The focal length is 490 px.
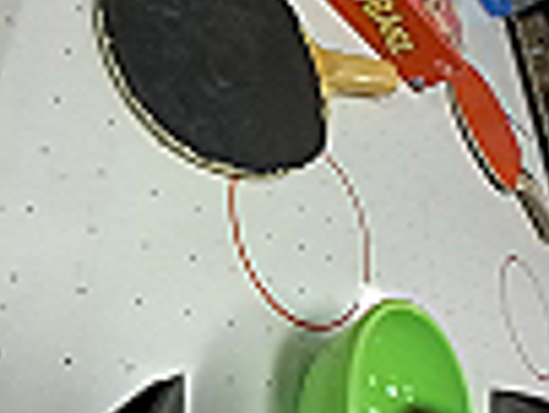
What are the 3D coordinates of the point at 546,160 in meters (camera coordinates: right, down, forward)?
(0.412, -0.071, 0.764)

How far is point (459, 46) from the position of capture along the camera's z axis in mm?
478

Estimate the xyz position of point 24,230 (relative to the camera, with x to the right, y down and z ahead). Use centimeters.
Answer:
(-9.8, 1.0, 18.9)

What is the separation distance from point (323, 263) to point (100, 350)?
0.16 m

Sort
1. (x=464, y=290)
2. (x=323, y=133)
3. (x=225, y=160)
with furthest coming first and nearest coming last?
(x=464, y=290) > (x=323, y=133) > (x=225, y=160)

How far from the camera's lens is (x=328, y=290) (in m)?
0.31

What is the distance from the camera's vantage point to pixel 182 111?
0.25 m

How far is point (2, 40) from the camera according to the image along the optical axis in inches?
8.06

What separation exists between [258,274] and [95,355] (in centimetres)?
10.1

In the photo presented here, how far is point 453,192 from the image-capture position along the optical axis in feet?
1.62

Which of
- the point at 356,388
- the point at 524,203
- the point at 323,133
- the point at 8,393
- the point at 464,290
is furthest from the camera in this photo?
the point at 524,203

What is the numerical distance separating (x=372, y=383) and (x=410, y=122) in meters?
0.27

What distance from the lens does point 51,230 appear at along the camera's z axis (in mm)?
196

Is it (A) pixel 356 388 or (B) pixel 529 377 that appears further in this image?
(B) pixel 529 377

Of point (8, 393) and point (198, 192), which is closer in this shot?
point (8, 393)

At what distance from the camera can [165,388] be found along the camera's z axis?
0.378 ft

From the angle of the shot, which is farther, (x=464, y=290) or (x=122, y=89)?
(x=464, y=290)

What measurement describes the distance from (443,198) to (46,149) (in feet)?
1.22

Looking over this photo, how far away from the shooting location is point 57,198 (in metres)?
0.20

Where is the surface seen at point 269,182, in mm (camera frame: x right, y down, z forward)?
(-4, -15, 299)

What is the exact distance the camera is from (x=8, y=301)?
0.18 meters

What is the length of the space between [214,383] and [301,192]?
5.36 inches

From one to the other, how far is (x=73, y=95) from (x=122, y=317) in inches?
4.07
